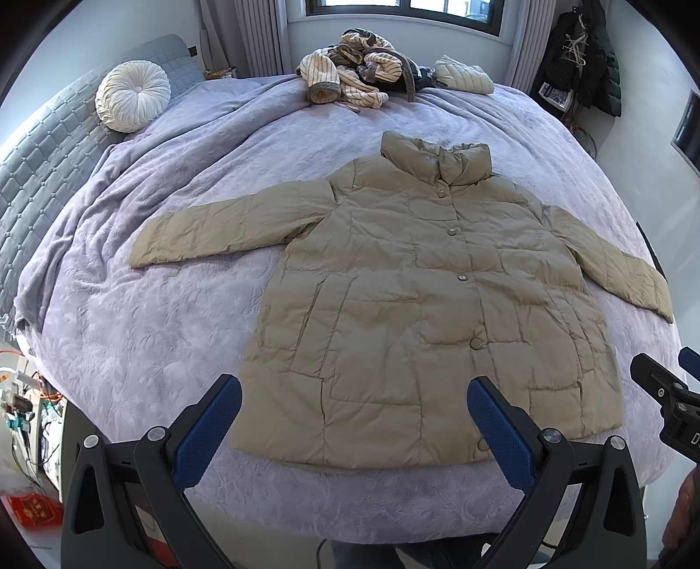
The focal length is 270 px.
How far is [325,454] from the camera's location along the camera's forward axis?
0.789ft

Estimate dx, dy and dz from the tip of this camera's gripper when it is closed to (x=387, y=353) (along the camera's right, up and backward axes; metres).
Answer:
(0.039, -0.027, -0.168)

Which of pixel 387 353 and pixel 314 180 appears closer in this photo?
pixel 387 353

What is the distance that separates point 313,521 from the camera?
0.22 metres

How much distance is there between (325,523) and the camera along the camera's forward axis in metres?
0.22

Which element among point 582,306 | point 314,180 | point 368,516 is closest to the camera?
point 368,516

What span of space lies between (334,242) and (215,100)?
105.5 centimetres

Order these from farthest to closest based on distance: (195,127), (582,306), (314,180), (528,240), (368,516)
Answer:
(195,127) → (314,180) → (528,240) → (582,306) → (368,516)

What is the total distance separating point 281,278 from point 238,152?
0.48 m

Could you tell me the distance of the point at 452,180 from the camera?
478mm

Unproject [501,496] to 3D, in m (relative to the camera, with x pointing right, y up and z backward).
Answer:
(0.174, -0.232, -0.219)

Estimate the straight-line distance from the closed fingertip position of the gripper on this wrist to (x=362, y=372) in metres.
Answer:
0.16

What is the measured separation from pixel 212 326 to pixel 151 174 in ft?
1.77

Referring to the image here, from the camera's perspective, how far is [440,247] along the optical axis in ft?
1.31

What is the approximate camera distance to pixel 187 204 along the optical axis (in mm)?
518

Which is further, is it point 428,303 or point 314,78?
point 314,78

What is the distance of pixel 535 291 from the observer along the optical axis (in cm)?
33.7

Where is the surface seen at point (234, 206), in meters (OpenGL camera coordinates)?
(-0.233, 0.181, -0.475)

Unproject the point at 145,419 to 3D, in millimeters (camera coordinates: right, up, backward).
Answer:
(-300, -174, -276)

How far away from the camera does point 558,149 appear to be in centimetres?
64.9

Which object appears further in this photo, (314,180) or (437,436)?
(314,180)

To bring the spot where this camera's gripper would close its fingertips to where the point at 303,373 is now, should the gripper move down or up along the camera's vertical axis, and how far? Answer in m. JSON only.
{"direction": "down", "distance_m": 0.048}

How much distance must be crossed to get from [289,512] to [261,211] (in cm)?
46.5

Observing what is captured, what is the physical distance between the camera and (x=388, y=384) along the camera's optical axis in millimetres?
277

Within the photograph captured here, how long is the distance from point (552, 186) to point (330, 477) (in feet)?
2.60

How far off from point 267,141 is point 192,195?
0.854 ft

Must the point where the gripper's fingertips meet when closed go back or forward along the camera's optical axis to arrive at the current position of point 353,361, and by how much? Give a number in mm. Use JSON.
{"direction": "forward", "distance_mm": 163}
